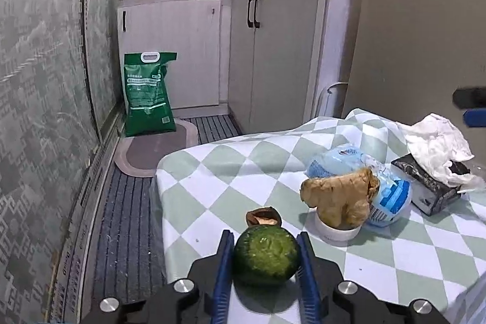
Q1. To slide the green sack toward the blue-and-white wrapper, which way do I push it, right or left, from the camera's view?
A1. right

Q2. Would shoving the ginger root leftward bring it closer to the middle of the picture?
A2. yes

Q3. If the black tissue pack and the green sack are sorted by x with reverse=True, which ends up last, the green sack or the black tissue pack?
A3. the green sack

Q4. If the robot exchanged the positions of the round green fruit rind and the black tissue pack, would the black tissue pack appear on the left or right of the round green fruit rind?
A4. left

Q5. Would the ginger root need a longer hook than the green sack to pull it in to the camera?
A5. no

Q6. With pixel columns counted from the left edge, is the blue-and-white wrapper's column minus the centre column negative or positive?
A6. positive

